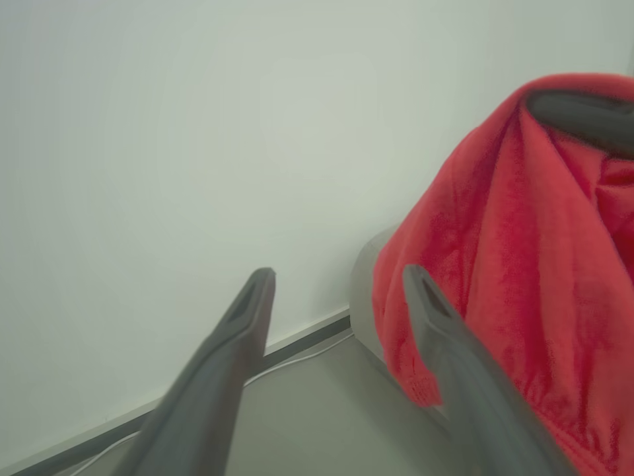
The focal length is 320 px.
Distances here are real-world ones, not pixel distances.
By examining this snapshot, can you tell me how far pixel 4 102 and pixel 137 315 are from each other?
38.0cm

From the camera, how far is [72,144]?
0.49 meters

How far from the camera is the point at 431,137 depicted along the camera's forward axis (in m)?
0.84

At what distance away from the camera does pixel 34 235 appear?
503 millimetres

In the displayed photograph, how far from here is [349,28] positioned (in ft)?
2.04

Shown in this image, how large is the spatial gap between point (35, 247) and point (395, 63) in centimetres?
74.3

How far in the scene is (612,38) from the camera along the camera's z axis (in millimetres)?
1101

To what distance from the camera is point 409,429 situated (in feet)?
2.05

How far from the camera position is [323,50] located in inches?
24.32

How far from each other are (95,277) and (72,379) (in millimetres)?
213

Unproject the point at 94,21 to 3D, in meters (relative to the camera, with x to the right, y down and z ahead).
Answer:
(-0.299, -0.291, 0.451)

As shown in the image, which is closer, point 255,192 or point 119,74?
point 119,74

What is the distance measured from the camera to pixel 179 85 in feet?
1.74

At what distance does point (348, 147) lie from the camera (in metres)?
0.72

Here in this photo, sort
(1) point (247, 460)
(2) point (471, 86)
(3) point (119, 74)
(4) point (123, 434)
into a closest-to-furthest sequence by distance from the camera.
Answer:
(3) point (119, 74) < (1) point (247, 460) < (4) point (123, 434) < (2) point (471, 86)

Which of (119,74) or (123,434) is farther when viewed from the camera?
(123,434)

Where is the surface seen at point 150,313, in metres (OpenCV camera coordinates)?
(-0.316, 0.144, 0.637)

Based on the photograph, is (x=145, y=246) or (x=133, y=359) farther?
(x=133, y=359)

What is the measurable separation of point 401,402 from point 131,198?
26.24 inches

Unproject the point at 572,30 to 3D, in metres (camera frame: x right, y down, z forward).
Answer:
(0.816, -0.671, 0.948)

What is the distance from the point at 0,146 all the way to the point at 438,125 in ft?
2.81

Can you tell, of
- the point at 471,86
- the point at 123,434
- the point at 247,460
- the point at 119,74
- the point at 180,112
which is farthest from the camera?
the point at 471,86

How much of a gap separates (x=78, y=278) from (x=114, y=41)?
37.0cm
